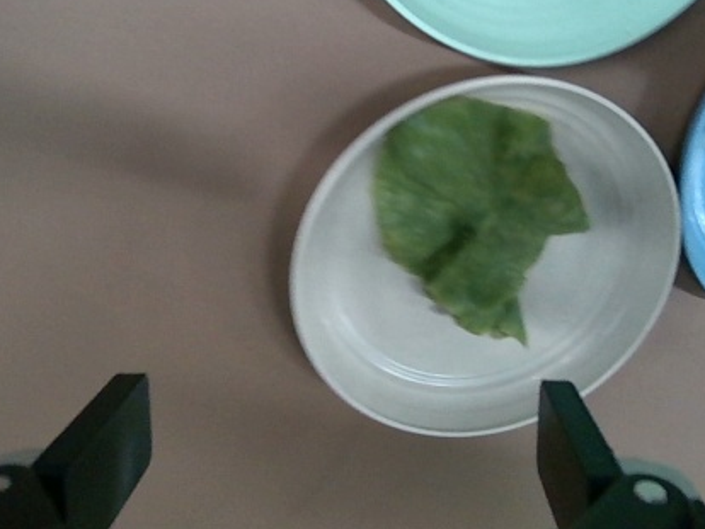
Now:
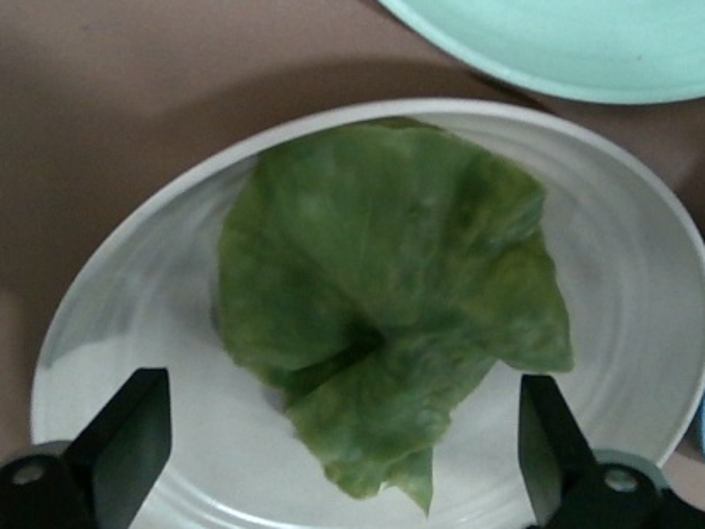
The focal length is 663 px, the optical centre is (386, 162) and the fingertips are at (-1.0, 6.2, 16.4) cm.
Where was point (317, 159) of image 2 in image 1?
[416, 123]
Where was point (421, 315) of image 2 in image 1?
[491, 202]
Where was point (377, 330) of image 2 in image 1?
[469, 223]
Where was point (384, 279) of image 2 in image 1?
[466, 186]
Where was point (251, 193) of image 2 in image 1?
[384, 153]
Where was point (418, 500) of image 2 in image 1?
[518, 338]
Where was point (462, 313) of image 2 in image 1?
[514, 199]
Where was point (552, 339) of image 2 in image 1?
[572, 208]
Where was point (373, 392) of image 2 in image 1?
[474, 259]
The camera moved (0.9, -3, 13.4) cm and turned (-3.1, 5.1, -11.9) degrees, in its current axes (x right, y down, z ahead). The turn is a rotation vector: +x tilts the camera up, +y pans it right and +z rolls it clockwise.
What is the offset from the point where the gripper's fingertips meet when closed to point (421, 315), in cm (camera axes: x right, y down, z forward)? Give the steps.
In image 1: (491, 202)
Lens distortion: small
With the camera's turn undone = (491, 202) rotated by (3.1, -5.1, 11.9) degrees = (425, 181)
Parallax in y = 181 - 315 = -134 px
Pixels from centre = 181 - 162 = 19 px
Depth = (focal length * move down - pixels from centre * move ahead) / parallax = (663 * (-3) - 19 * 13.4) / (-134) = (-1989 - 254.6) / (-134) = -2243.6 / (-134) = 16.7 cm
Right of the camera = (x - centre x) * depth / focal length = (421 - 386) * 16.7 / 663 = 0.9 cm
Down from the camera = (y - centre y) * depth / focal length = (315 - 162) * 16.7 / 663 = 3.9 cm
Offset = (right, down, depth) - fingertips = (0.9, 3.9, 16.7) - (-1.0, 6.2, 16.4) = (1.9, -2.3, 0.3) cm
Would the fingertips close on that exact spot? no
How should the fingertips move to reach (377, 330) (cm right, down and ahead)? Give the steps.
In image 1: (469, 223)
Lens distortion: small
With the camera's turn undone = (469, 223) rotated by (3.1, -5.1, 11.9) degrees = (399, 196)
Parallax in y = 196 - 330 = -134 px
Pixels from centre = 196 - 162 = 34 px
Depth = (focal length * move down - pixels from centre * move ahead) / parallax = (663 * (-3) - 34 * 13.4) / (-134) = (-1989 - 455.6) / (-134) = -2444.6 / (-134) = 18.2 cm
Right of the camera = (x - centre x) * depth / focal length = (377 - 386) * 18.2 / 663 = -0.2 cm
Down from the camera = (y - centre y) * depth / focal length = (330 - 162) * 18.2 / 663 = 4.6 cm
Offset = (right, down, depth) - fingertips = (-0.2, 4.6, 18.2) - (-1.0, 6.2, 16.4) = (0.8, -1.6, 1.8) cm
Would the fingertips close on that exact spot? no
